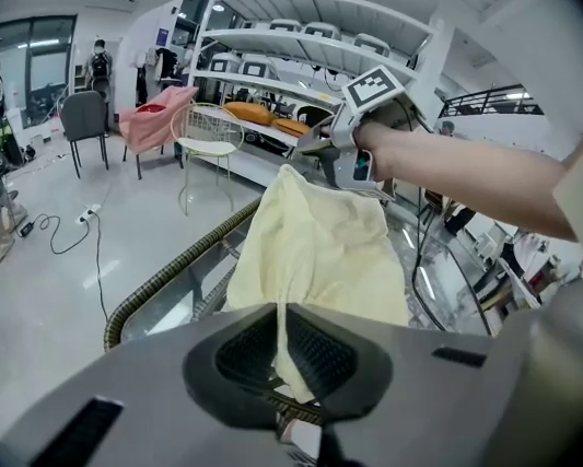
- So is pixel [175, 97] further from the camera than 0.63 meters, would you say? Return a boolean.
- True
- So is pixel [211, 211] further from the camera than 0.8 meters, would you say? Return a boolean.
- True
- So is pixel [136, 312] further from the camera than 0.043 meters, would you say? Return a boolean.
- True
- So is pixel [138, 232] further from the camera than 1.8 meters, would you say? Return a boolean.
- False
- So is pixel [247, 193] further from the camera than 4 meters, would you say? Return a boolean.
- False
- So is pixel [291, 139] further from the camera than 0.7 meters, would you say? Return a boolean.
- True
